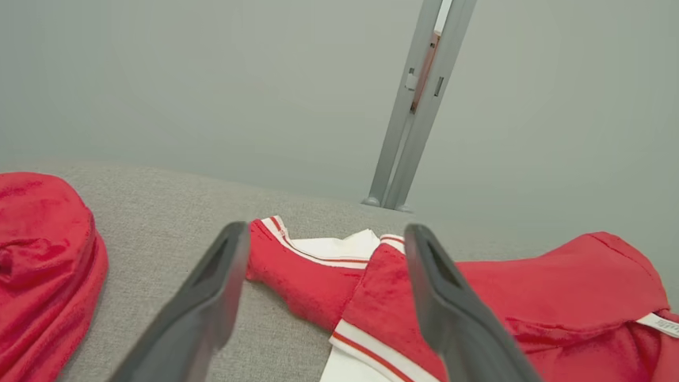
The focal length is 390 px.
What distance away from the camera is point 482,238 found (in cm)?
46.8

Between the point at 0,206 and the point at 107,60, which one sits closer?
the point at 0,206

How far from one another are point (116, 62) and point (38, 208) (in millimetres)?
505

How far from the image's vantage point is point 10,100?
0.69 meters

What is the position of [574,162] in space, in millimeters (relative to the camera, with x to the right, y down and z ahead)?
(464, -55, 793)

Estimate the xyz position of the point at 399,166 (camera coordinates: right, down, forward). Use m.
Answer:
(0.119, -0.050, 0.787)

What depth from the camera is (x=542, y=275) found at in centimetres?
34.6

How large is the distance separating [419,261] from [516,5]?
71.7 centimetres

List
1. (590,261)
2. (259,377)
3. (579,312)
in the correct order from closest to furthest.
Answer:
(259,377) → (579,312) → (590,261)

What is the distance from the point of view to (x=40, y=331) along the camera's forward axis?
0.20 meters

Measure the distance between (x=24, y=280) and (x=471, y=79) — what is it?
70.7 centimetres

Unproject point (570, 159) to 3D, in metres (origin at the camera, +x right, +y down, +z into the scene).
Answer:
(0.453, -0.061, 0.789)

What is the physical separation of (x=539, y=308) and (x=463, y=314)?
0.892 feet

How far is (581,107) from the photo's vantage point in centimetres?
74.7

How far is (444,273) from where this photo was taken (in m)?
0.09

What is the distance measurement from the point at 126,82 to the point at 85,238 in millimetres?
547

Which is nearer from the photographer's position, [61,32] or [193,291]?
[193,291]

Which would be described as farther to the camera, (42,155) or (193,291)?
(42,155)

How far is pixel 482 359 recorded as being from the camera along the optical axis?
6.8cm

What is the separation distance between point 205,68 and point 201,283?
69.1 centimetres

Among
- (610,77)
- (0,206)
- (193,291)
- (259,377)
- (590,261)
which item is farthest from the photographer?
(610,77)

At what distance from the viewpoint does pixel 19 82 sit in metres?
0.68

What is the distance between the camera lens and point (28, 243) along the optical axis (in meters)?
0.22
